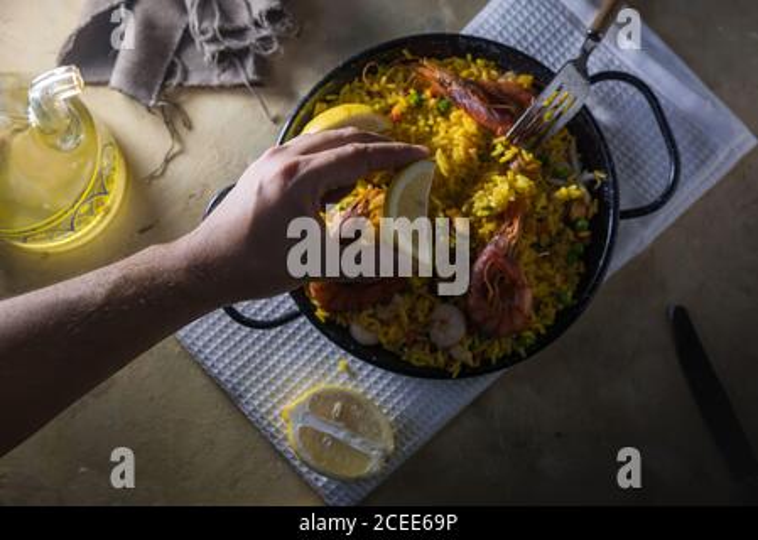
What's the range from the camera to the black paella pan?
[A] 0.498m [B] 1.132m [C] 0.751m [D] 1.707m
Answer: C
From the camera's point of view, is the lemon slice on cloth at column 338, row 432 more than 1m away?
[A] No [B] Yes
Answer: A
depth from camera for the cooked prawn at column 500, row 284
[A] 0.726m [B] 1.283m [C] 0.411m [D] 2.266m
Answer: A
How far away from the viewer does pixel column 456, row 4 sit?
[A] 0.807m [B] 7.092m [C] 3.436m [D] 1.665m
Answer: A
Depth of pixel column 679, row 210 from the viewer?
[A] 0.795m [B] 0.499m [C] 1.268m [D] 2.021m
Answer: A
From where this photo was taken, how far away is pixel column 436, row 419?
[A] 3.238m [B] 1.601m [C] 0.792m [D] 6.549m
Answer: C
